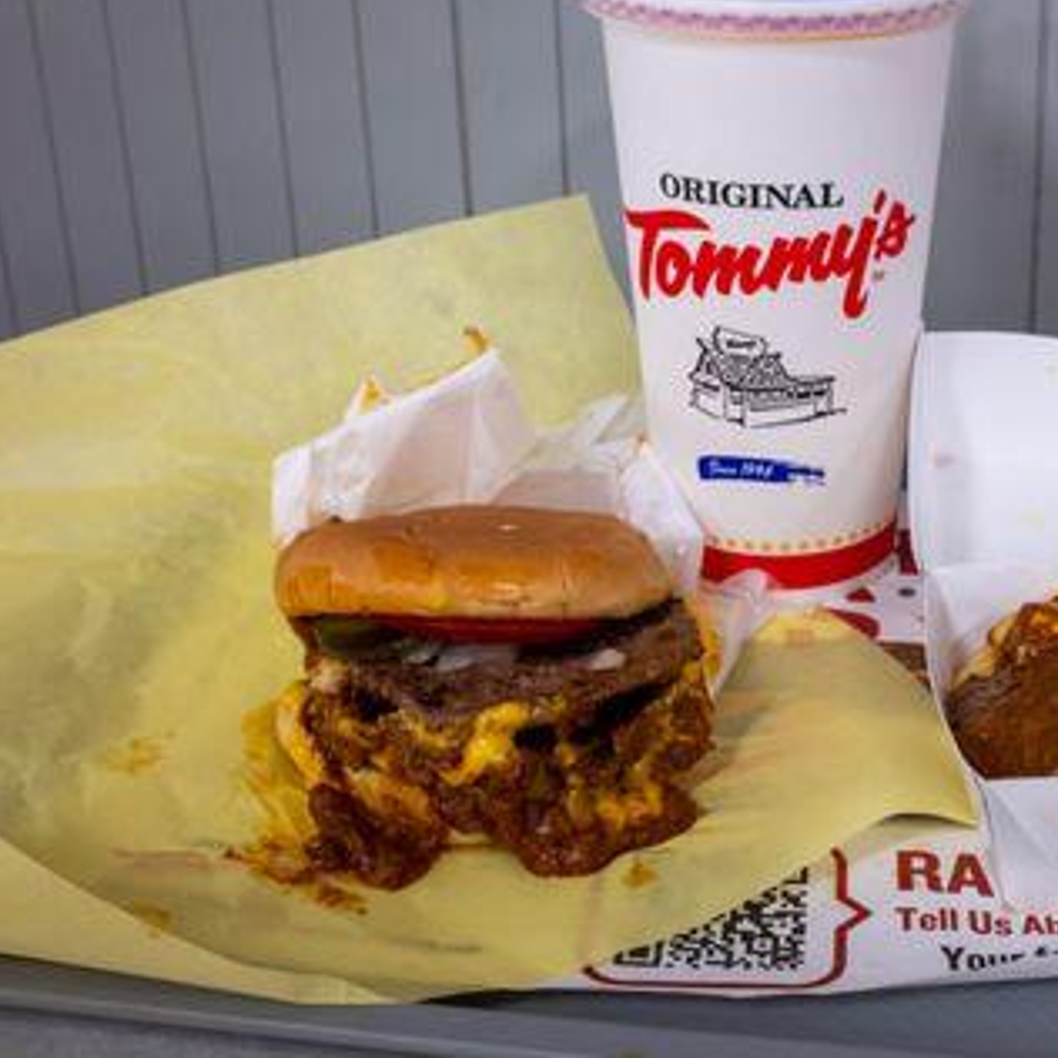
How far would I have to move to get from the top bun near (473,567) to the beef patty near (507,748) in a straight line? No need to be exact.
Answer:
Approximately 5cm.
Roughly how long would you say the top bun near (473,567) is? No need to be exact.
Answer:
Approximately 10cm.
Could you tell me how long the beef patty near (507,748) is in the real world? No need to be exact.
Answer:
Approximately 10cm.
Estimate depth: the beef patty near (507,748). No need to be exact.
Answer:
Approximately 66cm.
